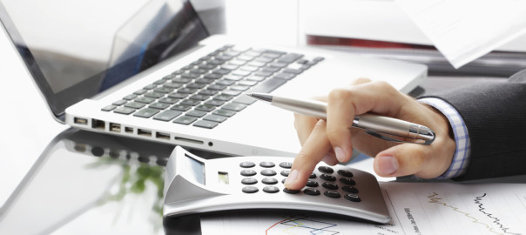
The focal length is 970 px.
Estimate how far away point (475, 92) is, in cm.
80.1
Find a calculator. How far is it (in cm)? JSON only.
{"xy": [267, 188], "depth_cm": 68.6}
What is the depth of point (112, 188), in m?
0.759
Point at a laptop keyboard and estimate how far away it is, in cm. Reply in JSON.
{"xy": [213, 85], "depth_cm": 93.3}
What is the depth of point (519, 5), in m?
0.933
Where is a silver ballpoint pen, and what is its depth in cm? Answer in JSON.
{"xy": [360, 121], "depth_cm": 72.2}
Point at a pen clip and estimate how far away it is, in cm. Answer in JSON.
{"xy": [400, 141], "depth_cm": 72.5}
